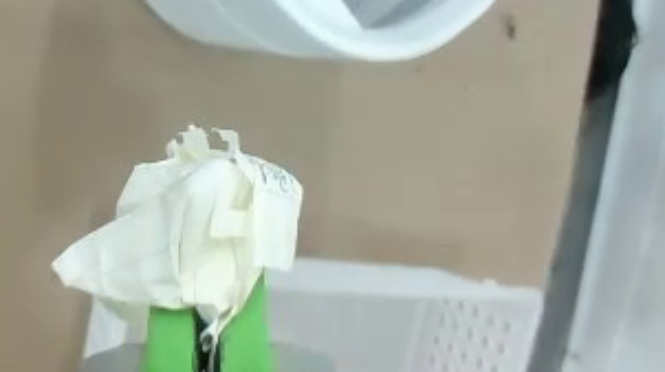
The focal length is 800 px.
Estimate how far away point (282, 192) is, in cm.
12.6
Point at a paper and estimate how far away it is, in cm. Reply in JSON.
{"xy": [210, 214], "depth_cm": 11.9}
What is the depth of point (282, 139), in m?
0.388
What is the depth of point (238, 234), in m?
0.120
